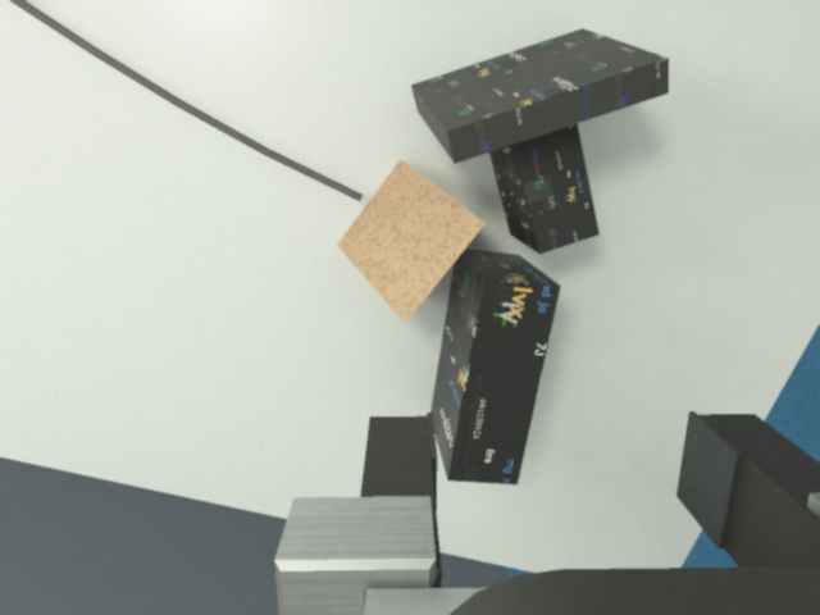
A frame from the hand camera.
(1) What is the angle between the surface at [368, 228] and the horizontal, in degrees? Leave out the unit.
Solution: 57
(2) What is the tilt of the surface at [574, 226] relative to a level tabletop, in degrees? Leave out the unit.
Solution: 0
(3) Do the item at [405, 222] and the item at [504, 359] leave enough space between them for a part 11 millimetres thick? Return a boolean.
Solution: true
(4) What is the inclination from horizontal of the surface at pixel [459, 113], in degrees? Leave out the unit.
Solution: 72
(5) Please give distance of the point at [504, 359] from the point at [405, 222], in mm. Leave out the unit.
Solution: 113
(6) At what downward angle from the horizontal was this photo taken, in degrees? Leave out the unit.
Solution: 72
